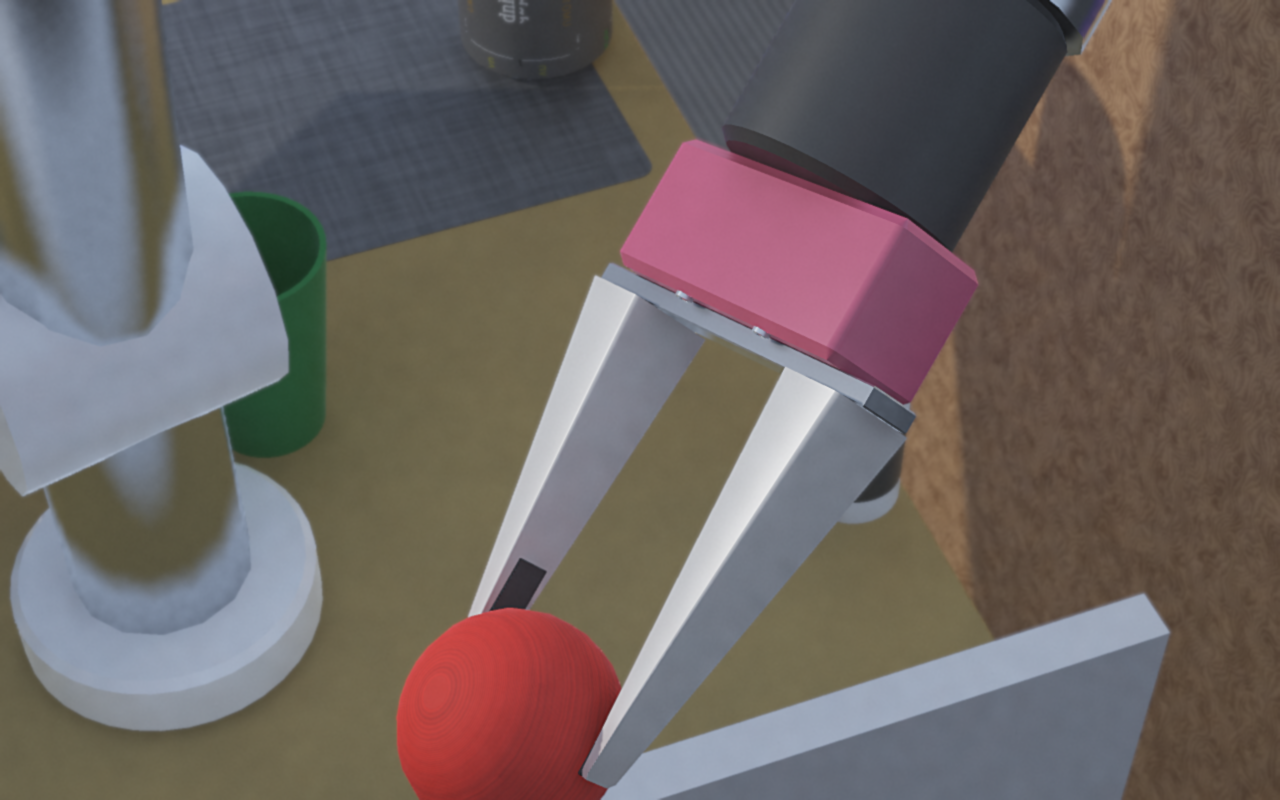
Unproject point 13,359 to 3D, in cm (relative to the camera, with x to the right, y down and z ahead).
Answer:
(-22.5, -1.5, 81.1)

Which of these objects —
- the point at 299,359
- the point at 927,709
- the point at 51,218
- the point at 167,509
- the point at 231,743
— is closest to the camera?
the point at 51,218

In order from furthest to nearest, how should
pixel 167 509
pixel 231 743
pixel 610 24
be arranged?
pixel 610 24 > pixel 231 743 > pixel 167 509

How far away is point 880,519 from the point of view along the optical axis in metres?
1.05

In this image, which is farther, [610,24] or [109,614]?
[610,24]

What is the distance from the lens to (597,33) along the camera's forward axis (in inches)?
49.19

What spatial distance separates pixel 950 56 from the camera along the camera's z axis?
22.60 inches

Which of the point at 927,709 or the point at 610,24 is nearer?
the point at 927,709

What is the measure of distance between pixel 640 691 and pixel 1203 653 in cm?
90.2

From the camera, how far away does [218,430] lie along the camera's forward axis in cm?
91.2

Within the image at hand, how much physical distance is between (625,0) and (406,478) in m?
1.41

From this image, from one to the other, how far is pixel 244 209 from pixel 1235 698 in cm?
69.3

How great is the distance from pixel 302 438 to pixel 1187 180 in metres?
0.52

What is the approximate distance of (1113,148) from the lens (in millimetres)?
1334

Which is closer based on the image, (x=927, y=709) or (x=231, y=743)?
(x=927, y=709)

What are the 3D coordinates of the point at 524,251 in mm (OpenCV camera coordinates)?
(-60, -77, 1167)

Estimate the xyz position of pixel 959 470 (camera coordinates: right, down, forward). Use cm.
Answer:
(24.1, 5.3, 170.6)

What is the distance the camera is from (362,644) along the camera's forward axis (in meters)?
1.00

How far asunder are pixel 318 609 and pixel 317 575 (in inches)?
0.64

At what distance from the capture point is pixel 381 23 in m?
1.29

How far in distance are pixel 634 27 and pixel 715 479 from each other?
136.4cm

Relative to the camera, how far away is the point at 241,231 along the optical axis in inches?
33.28

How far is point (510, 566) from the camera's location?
62.5cm
